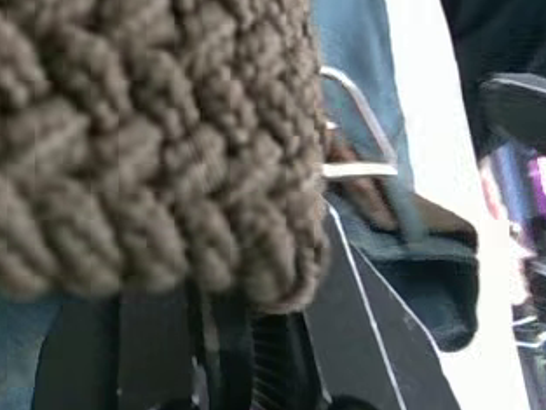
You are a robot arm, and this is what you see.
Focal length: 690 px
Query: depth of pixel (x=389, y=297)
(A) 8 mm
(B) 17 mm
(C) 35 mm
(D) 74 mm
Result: D
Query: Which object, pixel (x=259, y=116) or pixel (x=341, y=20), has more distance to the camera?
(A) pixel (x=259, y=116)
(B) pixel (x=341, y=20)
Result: B
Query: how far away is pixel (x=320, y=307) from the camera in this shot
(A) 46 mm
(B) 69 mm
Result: B
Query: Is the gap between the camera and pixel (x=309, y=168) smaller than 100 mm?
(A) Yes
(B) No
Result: A
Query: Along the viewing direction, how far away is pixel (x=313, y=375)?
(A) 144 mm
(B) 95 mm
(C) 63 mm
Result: C
